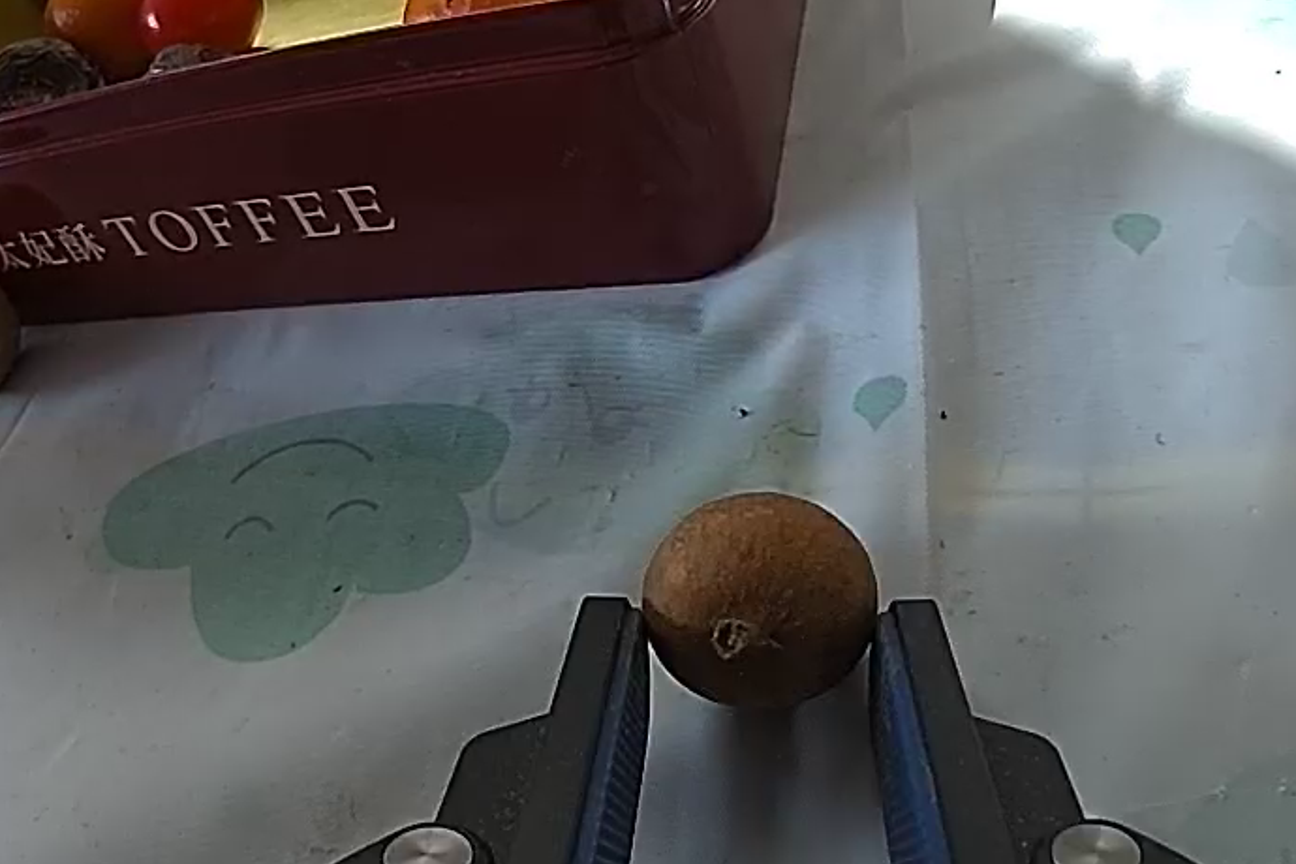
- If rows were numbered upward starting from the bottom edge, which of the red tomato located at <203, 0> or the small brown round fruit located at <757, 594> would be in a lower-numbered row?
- The small brown round fruit
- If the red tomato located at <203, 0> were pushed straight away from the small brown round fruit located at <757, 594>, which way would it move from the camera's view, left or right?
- Left
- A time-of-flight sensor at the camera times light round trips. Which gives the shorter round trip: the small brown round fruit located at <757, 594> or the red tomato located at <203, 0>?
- The small brown round fruit
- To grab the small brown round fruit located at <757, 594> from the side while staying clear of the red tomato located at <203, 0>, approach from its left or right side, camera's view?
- Right
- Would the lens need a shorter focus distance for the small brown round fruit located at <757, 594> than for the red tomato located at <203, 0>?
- Yes
